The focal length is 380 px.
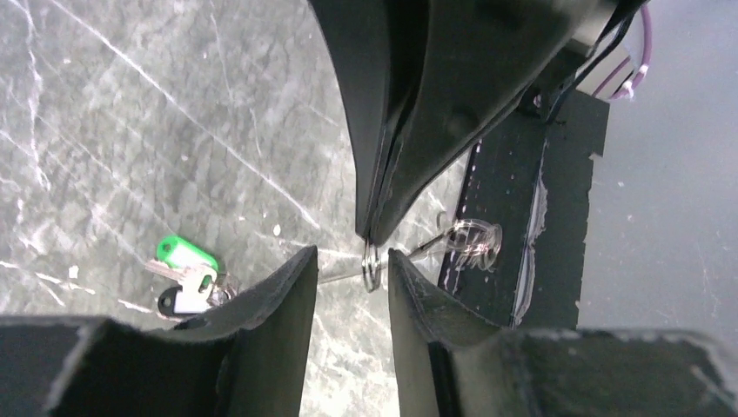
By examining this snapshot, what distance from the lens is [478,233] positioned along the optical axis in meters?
0.32

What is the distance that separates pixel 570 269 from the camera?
31.8cm

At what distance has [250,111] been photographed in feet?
1.05

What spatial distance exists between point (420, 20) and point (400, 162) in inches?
1.68

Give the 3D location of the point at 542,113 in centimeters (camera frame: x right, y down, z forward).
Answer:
(16.7, -9.4, 35.8)

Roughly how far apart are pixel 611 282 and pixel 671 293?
5.9 centimetres

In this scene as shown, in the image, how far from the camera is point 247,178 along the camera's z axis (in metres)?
0.30

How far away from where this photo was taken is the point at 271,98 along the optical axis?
326 mm

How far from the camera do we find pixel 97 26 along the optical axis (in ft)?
1.05

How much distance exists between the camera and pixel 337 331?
0.28 metres

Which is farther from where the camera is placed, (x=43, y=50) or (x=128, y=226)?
(x=43, y=50)

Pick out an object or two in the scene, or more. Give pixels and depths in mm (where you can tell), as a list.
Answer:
- keyring [224,290]
- black strip [566,200]: 338 mm
- green key [186,254]: 275 mm

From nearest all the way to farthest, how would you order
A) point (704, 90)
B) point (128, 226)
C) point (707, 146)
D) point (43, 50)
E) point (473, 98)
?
point (473, 98)
point (128, 226)
point (43, 50)
point (707, 146)
point (704, 90)

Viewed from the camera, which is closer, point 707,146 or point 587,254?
point 587,254

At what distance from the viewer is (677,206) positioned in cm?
35.7

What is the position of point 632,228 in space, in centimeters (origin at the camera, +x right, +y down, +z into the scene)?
(24.2, 1.6, 34.1)

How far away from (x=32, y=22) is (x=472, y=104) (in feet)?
1.33

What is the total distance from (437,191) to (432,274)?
0.07m
